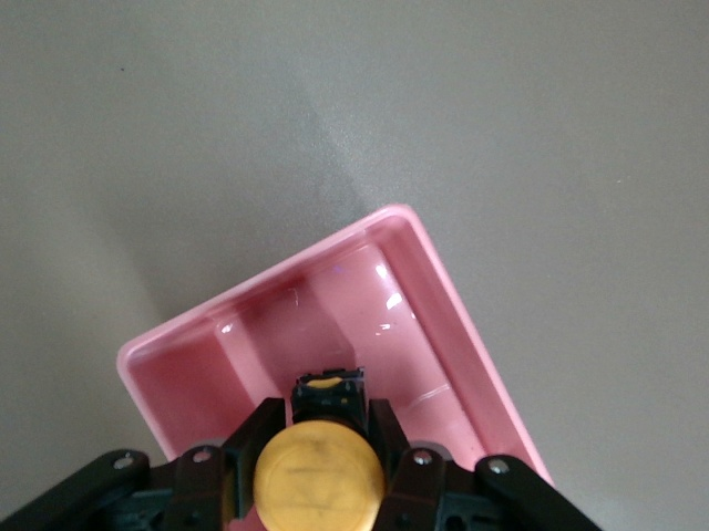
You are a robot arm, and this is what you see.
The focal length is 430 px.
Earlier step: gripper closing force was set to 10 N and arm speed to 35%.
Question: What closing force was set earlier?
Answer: 10 N

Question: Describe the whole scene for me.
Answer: A glossy pink rectangular tray sits at an angle on a smooth grey surface, and no objects are visible in the part of it that isn't blocked. Black gripper parts with silver screws and a round yellow piece cover the bottom of the frame. The rest of the surface is bare apart from a few tiny specks and soft shadows.

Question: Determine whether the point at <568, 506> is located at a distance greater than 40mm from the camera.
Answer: Yes

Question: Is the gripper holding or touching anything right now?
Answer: No held object is visible, and I can't tell from this view whether it's touching the tray.

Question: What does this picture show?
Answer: A wrist-camera view of a black gripper with a round yellow part, over a pink plastic tray on a plain grey surface.

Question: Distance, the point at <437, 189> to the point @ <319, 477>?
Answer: 140mm

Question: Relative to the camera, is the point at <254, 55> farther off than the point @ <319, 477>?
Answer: Yes

